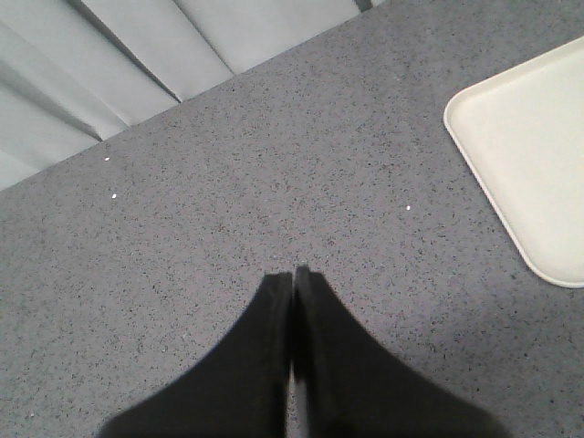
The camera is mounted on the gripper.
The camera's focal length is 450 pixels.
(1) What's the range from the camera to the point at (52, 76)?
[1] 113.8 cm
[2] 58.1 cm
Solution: 2
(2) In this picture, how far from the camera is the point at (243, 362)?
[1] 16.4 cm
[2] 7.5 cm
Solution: 2
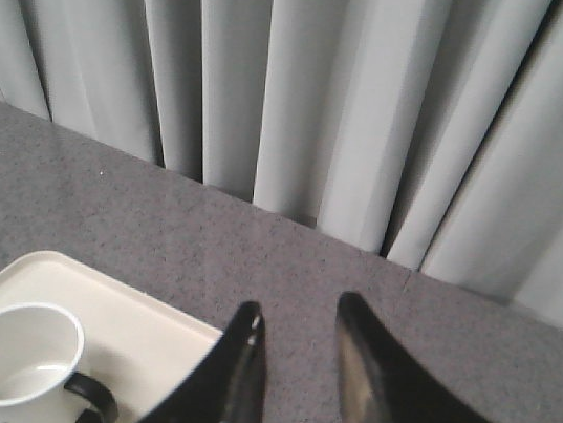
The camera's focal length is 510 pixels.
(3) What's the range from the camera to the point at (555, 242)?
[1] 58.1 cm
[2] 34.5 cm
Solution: 1
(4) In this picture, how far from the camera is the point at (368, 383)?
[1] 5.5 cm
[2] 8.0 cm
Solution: 2
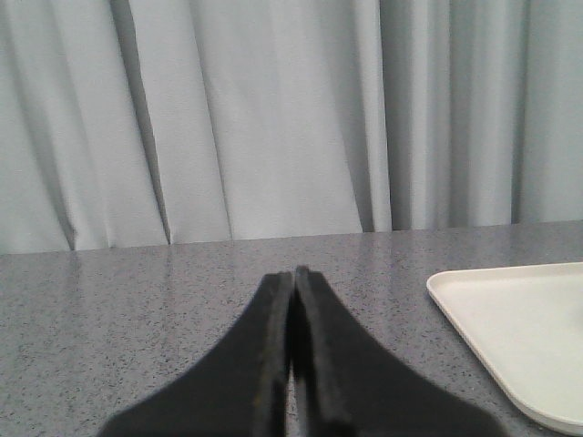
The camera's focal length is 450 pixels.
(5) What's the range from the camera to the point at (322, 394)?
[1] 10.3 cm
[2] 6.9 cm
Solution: 2
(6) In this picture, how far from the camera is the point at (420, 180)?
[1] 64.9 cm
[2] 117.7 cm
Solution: 1
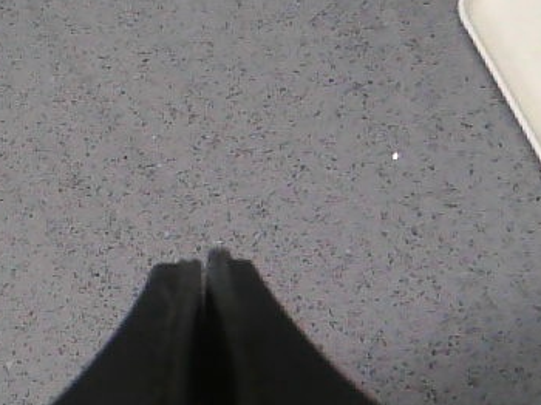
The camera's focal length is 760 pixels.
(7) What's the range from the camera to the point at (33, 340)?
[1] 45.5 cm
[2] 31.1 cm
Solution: 1
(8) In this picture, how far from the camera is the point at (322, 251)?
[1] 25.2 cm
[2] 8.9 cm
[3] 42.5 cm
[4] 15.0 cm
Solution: 3
